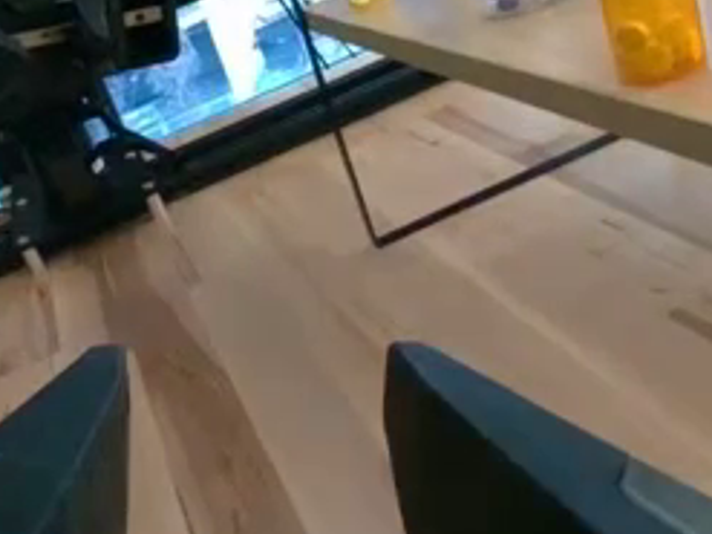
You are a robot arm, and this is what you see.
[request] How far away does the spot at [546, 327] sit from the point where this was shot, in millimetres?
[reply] 447 mm
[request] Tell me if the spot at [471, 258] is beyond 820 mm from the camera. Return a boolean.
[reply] False
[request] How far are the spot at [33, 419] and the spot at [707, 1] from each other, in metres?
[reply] 0.282 m
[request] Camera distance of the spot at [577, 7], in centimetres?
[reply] 34.4 cm
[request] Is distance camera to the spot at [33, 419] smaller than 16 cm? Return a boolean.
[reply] True
